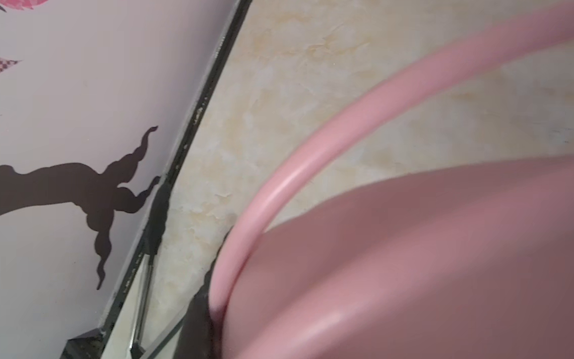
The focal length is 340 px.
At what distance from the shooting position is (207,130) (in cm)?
49.1

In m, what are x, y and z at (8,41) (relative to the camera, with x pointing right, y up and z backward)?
(-0.287, 0.131, -0.285)

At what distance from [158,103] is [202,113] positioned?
0.071 m

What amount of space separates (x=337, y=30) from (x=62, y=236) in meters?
0.459

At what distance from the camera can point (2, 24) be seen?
0.899ft

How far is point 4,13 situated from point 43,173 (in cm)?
17.9

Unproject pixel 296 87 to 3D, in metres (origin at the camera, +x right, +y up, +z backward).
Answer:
(0.011, 0.119, -0.462)

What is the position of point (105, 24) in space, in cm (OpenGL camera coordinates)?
(-23.1, 18.4, -37.4)

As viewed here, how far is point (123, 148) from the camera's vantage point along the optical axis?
469 mm

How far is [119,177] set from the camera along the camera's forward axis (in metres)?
0.480

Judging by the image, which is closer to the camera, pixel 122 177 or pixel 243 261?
pixel 243 261

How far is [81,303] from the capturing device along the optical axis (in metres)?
0.494

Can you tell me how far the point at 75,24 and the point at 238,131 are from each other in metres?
0.247

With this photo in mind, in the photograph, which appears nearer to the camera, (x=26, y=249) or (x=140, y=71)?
(x=26, y=249)

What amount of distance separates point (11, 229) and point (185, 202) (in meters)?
0.219

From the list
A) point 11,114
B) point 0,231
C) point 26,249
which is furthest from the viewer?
point 26,249

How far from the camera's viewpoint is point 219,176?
1.537 feet

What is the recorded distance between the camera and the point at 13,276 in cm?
38.0

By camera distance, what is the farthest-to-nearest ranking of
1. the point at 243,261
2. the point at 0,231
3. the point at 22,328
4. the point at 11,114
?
the point at 22,328, the point at 0,231, the point at 11,114, the point at 243,261

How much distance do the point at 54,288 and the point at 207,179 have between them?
257 millimetres

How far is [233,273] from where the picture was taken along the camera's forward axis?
0.276 ft

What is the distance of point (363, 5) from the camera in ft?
1.503

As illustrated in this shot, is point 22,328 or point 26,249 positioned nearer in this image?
point 26,249
